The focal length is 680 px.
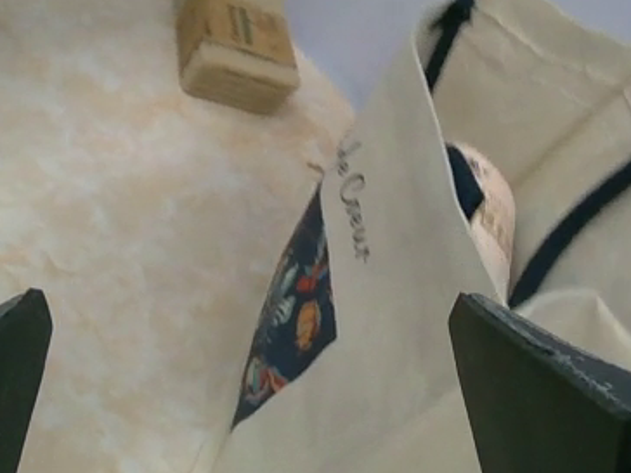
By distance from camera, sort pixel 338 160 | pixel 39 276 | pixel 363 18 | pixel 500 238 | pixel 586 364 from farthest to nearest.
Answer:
pixel 363 18
pixel 500 238
pixel 39 276
pixel 338 160
pixel 586 364

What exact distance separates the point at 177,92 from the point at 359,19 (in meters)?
0.226

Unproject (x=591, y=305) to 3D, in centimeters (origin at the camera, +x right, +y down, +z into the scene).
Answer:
(10.8, 2.7, 27.6)

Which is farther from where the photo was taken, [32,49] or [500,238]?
[32,49]

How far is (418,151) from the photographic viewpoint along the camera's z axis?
30.1cm

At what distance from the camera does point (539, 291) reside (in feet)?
1.564

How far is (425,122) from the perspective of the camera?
0.300 meters

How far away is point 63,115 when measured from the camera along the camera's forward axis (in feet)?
1.693

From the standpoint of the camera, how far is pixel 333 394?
1.052ft

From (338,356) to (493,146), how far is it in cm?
27.1

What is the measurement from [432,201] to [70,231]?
0.283m

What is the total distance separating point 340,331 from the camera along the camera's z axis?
1.083ft

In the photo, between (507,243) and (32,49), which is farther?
(32,49)

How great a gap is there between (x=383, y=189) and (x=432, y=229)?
5.7 centimetres

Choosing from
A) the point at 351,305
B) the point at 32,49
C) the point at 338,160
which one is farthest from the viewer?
the point at 32,49

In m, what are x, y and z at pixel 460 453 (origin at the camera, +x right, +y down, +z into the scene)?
(0.070, 0.105, 0.338)

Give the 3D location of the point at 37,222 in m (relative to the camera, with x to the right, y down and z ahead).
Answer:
(-0.190, -0.010, 0.451)

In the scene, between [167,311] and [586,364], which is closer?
[586,364]

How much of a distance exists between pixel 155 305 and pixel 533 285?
0.852 ft

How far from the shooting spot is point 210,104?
2.021 ft

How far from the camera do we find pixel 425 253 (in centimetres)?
28.1

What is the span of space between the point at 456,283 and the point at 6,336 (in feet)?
0.575

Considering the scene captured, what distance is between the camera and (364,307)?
320mm
